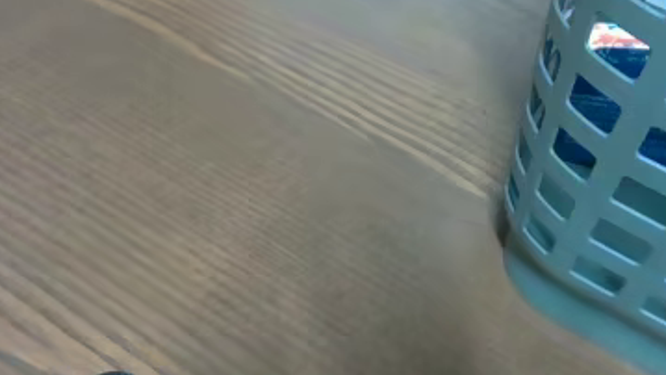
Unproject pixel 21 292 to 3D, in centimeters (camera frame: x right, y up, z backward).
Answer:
(-12.2, -4.2, -26.0)

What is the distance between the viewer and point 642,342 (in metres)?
0.251

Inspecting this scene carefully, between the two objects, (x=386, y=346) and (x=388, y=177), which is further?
(x=388, y=177)

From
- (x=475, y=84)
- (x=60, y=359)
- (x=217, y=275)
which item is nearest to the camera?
(x=60, y=359)

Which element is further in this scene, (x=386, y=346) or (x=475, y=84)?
(x=475, y=84)

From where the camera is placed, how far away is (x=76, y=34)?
1.259ft

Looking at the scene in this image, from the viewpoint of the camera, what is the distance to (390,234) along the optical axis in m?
0.299

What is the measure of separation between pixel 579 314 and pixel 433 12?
278 mm

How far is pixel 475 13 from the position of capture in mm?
469

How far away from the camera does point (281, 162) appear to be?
326mm

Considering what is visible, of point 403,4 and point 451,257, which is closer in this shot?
point 451,257

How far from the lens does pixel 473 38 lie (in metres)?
0.441

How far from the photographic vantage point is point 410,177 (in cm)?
33.0

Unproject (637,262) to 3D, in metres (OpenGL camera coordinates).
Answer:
(0.120, -0.030, -0.223)

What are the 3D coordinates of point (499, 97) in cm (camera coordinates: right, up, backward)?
(11.2, 6.0, -39.3)

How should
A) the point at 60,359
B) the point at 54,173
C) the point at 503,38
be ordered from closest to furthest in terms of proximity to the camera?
1. the point at 60,359
2. the point at 54,173
3. the point at 503,38

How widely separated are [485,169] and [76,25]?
0.259 meters

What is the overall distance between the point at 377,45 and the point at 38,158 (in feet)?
0.712

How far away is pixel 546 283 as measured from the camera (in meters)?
0.266

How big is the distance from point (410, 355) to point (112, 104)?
0.208 metres

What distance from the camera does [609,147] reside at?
19.1 centimetres

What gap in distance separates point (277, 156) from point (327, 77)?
8.0 centimetres

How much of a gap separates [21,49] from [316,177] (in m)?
0.185
